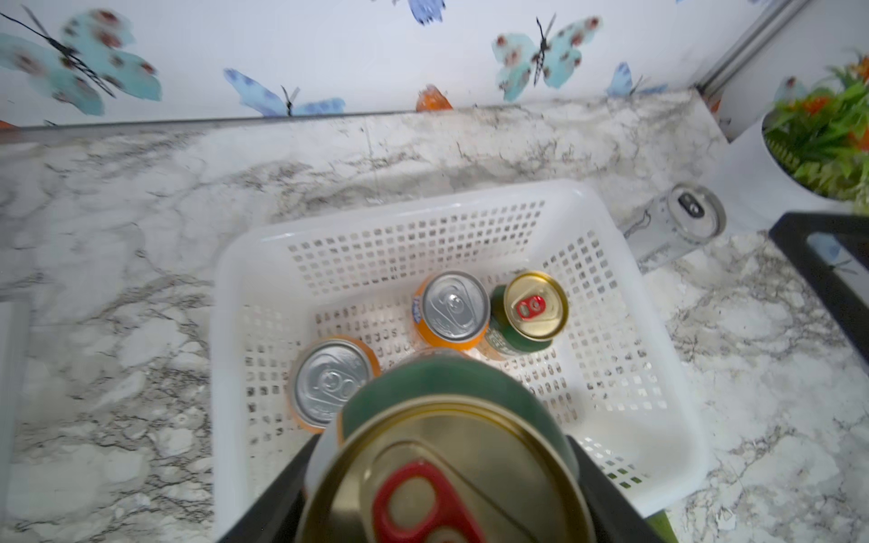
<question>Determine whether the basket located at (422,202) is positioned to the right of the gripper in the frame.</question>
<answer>No</answer>
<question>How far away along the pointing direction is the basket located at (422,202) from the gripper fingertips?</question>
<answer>Still 213 mm.</answer>
